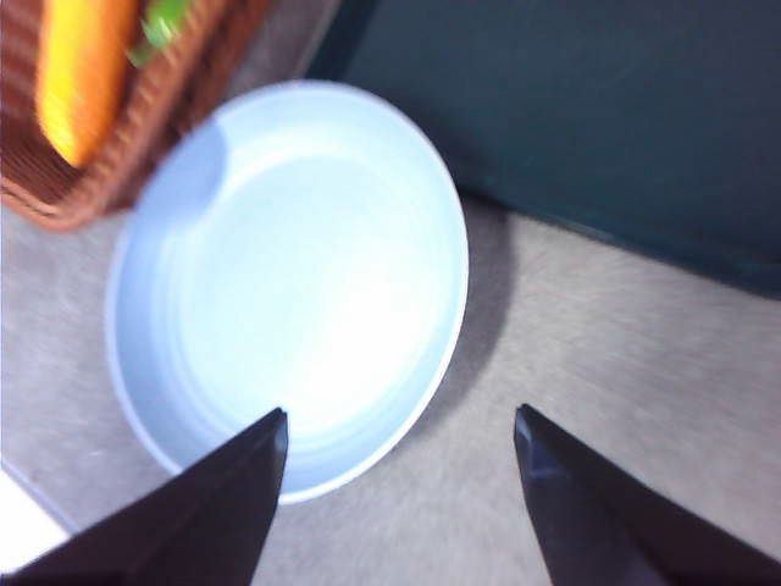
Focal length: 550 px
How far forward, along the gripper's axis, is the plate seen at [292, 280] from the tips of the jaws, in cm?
roughly 16.5 cm

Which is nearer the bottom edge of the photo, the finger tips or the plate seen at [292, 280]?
the finger tips

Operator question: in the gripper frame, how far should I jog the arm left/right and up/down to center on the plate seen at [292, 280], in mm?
left 57 mm; down 26 mm

